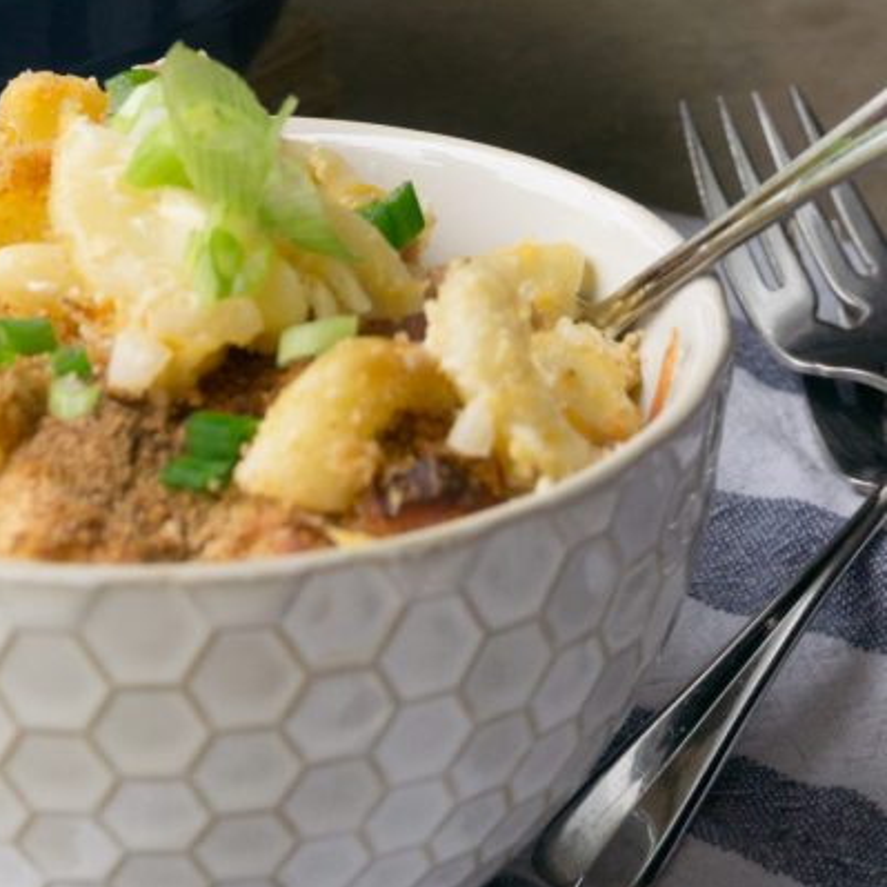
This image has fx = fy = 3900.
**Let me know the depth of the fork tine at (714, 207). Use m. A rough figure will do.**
0.53 m.

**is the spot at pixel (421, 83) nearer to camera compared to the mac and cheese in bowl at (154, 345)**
No.

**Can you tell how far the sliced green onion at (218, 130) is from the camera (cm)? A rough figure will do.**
39 cm.

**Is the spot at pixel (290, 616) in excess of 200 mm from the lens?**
Yes.

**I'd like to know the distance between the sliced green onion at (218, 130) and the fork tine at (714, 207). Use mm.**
153 mm.

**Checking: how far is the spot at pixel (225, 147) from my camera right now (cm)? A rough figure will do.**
39 cm.

